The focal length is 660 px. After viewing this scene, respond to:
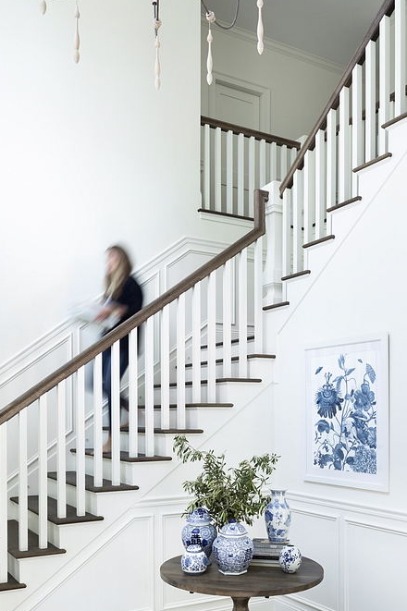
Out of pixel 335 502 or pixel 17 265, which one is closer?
pixel 335 502

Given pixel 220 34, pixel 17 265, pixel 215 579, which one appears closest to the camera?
pixel 215 579

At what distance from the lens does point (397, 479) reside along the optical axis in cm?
347

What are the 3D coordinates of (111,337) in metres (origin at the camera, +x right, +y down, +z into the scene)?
(-0.55, 0.20, 3.99)

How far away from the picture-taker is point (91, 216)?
5.34 metres

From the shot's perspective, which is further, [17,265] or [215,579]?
[17,265]

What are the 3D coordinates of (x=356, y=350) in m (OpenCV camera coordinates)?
(0.90, 0.27, 3.83)

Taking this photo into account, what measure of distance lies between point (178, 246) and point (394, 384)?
2.71 m

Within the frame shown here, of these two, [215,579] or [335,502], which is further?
[335,502]

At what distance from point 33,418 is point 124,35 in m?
3.21

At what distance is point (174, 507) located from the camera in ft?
13.3

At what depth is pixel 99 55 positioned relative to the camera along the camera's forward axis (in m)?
5.47

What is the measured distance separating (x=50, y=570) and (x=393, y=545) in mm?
1897

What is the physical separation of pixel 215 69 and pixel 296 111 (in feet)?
3.83

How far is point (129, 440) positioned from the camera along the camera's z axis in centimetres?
408

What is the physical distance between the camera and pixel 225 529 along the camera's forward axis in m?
3.01

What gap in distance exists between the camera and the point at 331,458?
3.96 meters

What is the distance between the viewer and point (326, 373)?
4.05 metres

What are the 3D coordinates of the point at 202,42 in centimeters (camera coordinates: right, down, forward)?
(-1, -267, 683)

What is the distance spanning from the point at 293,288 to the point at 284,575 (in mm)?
2035

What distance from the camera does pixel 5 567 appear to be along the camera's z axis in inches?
138

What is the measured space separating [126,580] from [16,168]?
3054mm

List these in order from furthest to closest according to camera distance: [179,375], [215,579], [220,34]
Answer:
[220,34] → [179,375] → [215,579]
